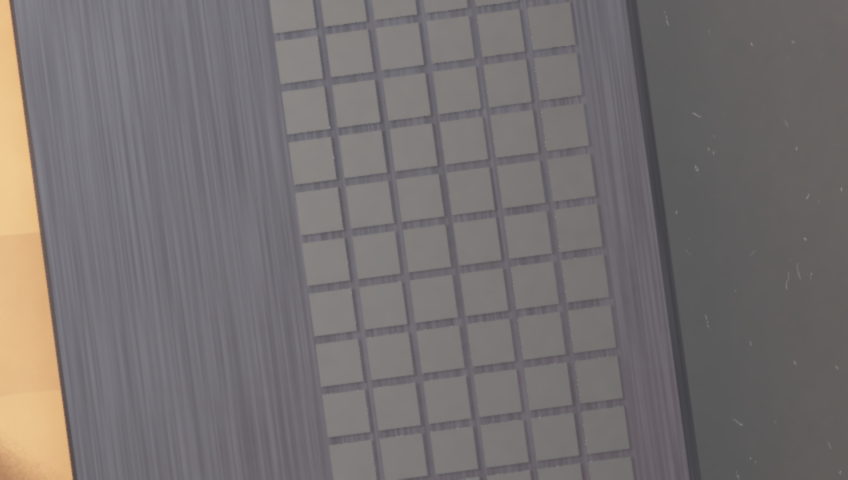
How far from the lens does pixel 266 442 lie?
3.844 feet

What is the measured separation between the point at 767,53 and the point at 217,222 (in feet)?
0.727

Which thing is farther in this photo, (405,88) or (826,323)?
(405,88)

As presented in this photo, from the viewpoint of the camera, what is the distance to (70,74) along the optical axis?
1.173 m

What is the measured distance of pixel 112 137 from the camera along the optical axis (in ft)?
3.846

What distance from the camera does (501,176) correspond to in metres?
1.171

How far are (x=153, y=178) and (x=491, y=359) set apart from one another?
14.3 cm

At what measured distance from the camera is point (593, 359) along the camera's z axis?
117.1 cm

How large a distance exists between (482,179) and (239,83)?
0.098 metres

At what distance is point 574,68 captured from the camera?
1.172m

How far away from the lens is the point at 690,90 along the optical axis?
3.729 feet

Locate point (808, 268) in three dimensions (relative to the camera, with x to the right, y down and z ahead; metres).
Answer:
(0.132, 0.010, 1.079)

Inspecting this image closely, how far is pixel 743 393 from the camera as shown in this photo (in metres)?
1.128

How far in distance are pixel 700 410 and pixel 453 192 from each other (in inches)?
4.81

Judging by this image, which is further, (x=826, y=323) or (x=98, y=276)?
(x=98, y=276)

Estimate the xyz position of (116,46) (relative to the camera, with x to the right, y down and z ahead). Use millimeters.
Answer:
(-115, -72, 1173)

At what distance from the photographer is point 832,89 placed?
105.3 centimetres

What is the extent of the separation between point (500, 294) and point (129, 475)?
15.4 cm

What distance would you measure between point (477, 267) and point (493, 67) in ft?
0.246

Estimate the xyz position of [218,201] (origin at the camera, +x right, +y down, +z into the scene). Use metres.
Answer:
(-0.077, -0.014, 1.172)
